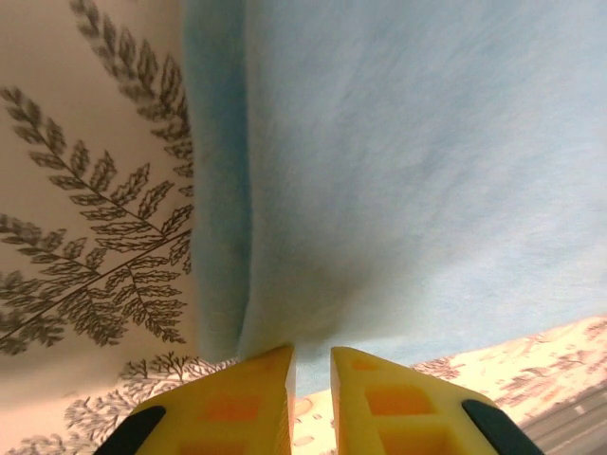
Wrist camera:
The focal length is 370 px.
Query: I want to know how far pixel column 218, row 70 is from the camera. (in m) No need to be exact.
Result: 0.06 m
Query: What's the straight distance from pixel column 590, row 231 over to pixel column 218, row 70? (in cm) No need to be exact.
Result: 13 cm
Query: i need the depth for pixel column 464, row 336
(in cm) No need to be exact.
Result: 14 cm
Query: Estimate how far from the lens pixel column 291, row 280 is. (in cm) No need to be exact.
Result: 9 cm
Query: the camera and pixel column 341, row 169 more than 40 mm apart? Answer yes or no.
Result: Yes
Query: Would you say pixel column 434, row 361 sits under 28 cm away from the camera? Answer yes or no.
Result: Yes
